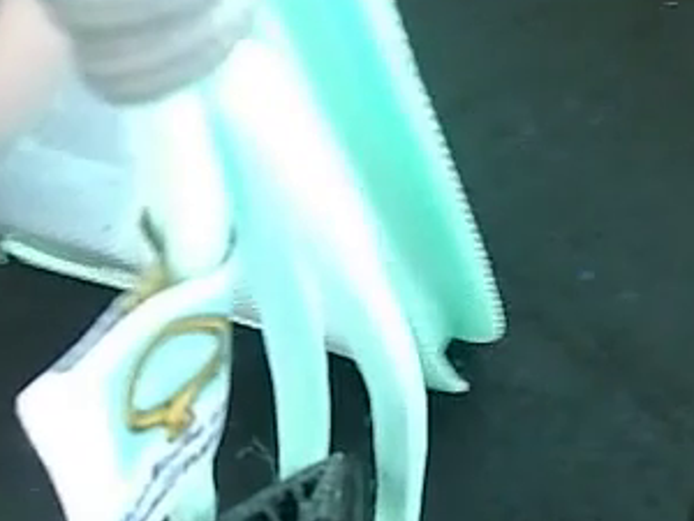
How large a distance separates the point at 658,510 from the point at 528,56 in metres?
0.14

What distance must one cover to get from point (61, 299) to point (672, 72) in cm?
16.2

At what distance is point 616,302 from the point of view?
22.7 centimetres

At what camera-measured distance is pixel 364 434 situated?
0.22m

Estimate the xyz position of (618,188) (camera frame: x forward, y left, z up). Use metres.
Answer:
(0.248, -0.065, 0.017)

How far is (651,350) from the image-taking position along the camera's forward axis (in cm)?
21.7

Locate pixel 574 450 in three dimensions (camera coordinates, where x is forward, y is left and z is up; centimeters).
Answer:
(20.6, -4.6, -3.8)

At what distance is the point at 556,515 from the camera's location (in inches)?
7.79

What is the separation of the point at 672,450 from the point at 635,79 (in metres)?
0.11

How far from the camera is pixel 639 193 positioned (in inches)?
9.66

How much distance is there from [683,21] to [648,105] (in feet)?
0.11

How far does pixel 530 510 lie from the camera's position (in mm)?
200

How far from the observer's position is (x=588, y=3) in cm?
29.4

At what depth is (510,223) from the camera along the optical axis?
24.8cm
